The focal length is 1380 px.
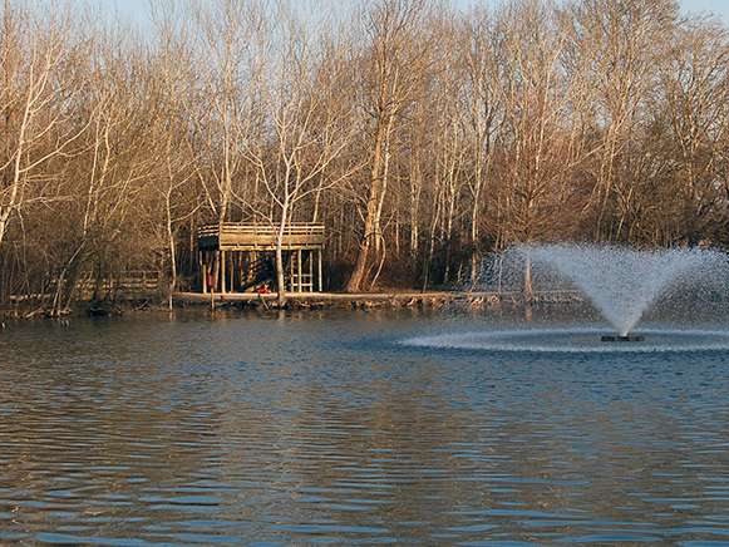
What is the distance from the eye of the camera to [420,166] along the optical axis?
232ft

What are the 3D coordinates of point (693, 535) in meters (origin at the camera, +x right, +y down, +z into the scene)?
(2.64, 2.10, 11.00)

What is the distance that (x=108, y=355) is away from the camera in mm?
31135

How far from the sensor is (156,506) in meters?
12.6

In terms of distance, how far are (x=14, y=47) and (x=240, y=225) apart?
17.1 metres

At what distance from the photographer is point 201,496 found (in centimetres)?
1306

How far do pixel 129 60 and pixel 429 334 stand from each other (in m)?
30.0

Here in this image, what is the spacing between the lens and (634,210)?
64.5m

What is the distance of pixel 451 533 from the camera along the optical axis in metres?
11.2

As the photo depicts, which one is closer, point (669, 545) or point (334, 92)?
point (669, 545)

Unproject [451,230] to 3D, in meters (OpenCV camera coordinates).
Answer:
(4.20, -2.10, 66.88)

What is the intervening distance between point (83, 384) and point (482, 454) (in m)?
10.9

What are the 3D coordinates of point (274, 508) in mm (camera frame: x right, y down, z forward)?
(-810, 2113, 12445)

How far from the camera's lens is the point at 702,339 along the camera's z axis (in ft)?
111

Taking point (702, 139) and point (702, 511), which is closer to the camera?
point (702, 511)

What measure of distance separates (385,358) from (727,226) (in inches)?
1489

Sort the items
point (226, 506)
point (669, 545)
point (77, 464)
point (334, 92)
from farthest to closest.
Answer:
point (334, 92) → point (77, 464) → point (226, 506) → point (669, 545)

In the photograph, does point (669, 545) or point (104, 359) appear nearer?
point (669, 545)

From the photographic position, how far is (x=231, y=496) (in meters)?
13.1

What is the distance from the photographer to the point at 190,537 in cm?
1120

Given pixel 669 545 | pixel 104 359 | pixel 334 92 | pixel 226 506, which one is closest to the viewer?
pixel 669 545

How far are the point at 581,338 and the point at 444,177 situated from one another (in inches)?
1351

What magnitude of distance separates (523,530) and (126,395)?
12.2 meters
